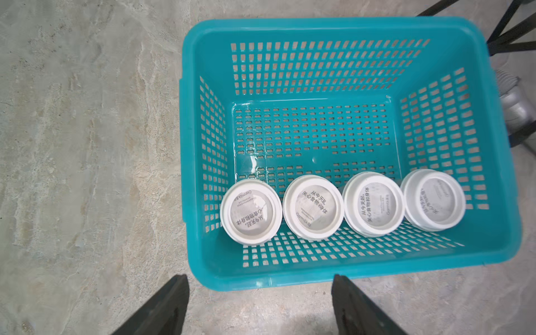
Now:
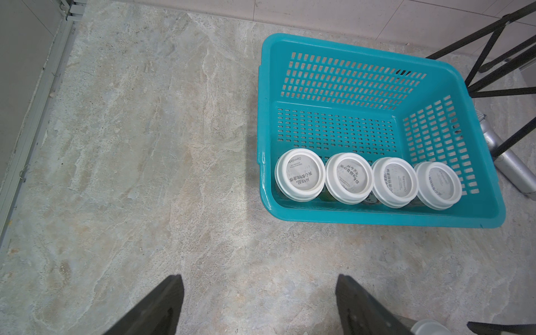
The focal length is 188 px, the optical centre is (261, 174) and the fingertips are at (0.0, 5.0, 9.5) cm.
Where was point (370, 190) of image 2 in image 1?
[339, 222]
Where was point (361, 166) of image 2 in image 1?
[329, 192]
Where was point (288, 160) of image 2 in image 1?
[234, 197]
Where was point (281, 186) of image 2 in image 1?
[227, 231]
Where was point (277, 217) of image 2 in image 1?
[211, 288]
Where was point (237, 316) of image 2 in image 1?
out of view
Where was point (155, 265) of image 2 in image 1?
[114, 313]
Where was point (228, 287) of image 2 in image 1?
[192, 327]
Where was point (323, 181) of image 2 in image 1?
[277, 220]
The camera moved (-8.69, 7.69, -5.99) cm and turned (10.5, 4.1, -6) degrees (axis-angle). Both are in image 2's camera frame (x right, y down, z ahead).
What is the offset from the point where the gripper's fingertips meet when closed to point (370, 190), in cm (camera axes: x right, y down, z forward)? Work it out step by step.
Same point in image 1: (339, 222)
Lens distortion: small
Corrected for the turn = (339, 222) rotated by (-10.5, -4.1, 6) degrees = (321, 267)
Disparity in y = 267 − 190 = 77 px
Pixels from centre = 267 − 174 = 93 px
Depth = (focal length × move down − pixels from centre × move ahead) / disparity = (188 × 7.69 − 93 × (-5.99)) / 77 = (1445.72 − (-557.07)) / 77 = 2002.79 / 77 = 26.0 cm
Right of the camera ≈ 15.1 cm
Down from the camera ≈ 2.0 cm
Offset = (right, down, depth) − fingertips = (15.1, 2.0, 26.0) − (0.0, 5.0, 9.5) = (15.1, -3.0, 16.5) cm
If I closed now, would that point be between the fingertips? no
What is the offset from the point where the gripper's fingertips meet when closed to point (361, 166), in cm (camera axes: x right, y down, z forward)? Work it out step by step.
Same point in image 1: (329, 192)
Lens distortion: small
Corrected for the turn = (329, 192) rotated by (-10.5, -4.1, 6) degrees = (312, 233)
Disparity in y = 233 − 166 = 67 px
Pixels from centre = 233 − 174 = 59 px
Depth = (focal length × move down − pixels from centre × move ahead) / disparity = (188 × 7.69 − 59 × (-5.99)) / 67 = (1445.72 − (-353.41)) / 67 = 1799.13 / 67 = 26.9 cm
Right of the camera = (x − centre x) × depth / focal length = (361 − 261) × 26.9 / 188 = 14.3 cm
Down from the camera = (y − centre y) × depth / focal length = (166 − 174) × 26.9 / 188 = -1.1 cm
Offset = (right, down, depth) − fingertips = (14.3, -1.1, 26.9) − (0.0, 5.0, 9.5) = (14.3, -6.1, 17.4) cm
If I closed now, would that point be between the fingertips? no
